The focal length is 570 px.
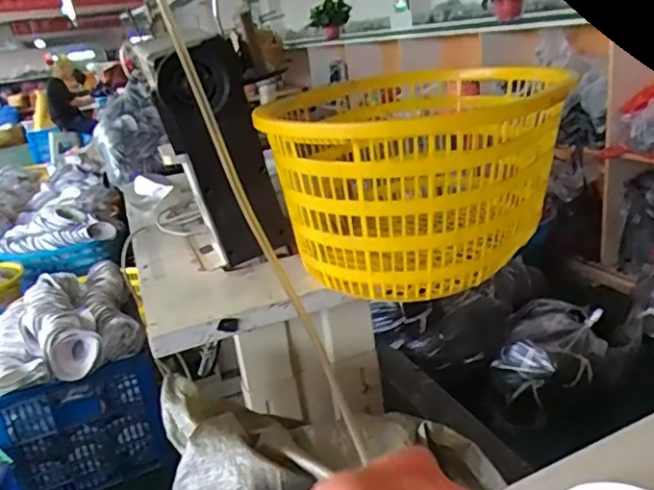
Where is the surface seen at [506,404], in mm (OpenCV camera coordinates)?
(528, 468, 1688)

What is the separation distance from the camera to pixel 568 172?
2.736 m

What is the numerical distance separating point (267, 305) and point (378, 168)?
313 millimetres

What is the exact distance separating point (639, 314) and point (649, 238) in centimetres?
75.6

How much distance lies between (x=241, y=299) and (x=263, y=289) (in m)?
0.042

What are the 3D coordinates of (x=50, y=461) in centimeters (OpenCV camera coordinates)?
(-78.4, 61.5, 162.5)

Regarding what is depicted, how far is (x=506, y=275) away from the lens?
2.147 metres

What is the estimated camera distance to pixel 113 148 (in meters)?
2.188

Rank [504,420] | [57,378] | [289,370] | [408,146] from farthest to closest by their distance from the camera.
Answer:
[504,420] → [57,378] → [289,370] → [408,146]

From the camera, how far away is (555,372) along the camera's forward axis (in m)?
1.618

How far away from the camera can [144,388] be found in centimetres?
168.0

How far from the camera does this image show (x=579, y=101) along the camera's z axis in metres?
2.654

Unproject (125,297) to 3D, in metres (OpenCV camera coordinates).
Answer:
(-0.717, 0.187, 2.041)

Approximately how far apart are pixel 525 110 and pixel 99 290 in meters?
1.652

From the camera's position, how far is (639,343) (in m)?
1.728

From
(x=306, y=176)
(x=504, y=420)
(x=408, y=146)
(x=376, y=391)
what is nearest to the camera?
(x=408, y=146)

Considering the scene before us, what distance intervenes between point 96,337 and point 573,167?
220.9 cm

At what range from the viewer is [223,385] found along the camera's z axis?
1895mm

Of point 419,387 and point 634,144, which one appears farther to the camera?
point 634,144

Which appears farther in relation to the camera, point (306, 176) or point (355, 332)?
point (355, 332)

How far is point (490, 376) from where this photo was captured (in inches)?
68.65

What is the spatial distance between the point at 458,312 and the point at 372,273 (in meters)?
1.067

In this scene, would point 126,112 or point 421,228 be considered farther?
point 126,112
